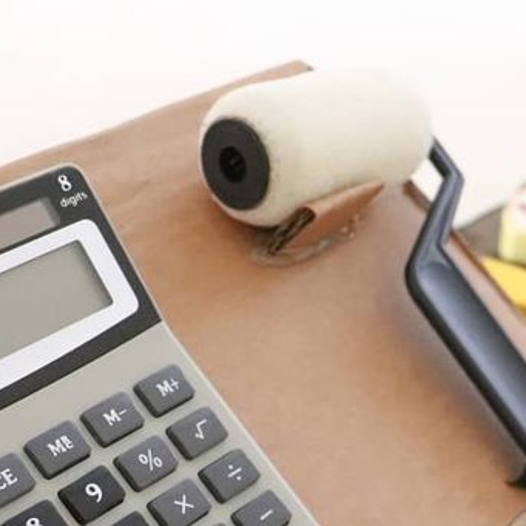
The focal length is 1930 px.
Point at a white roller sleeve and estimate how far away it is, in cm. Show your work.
Location: (327, 136)
Opposite edges: (201, 136), (429, 118)
Apparent span = sqrt((429 - 201)^2 + (136 - 118)^2) = 229 px
Actual span ≈ 7.2 cm
Distance from the camera = focal length * actual span / apparent span = 1930 * 7.2 / 229 = 60.7 cm
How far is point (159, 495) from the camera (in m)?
0.543
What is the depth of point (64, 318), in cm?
55.1
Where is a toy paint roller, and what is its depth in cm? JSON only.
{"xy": [361, 159], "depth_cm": 61.2}
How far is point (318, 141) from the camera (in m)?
0.601
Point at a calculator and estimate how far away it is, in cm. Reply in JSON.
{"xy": [40, 471], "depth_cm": 53.2}
